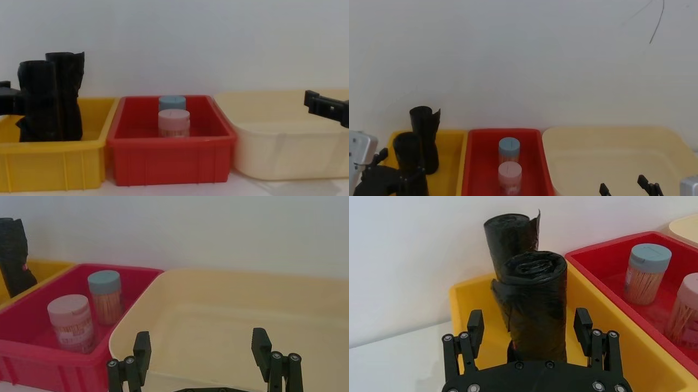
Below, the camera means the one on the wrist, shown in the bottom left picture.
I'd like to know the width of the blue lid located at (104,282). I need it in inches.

Around 1.9 inches, I'd say.

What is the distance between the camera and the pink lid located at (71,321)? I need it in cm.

It's 30.6 centimetres away.

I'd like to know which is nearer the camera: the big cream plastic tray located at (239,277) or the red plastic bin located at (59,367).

The red plastic bin is the nearer one.

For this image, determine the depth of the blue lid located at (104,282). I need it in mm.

Close to 375 millimetres.

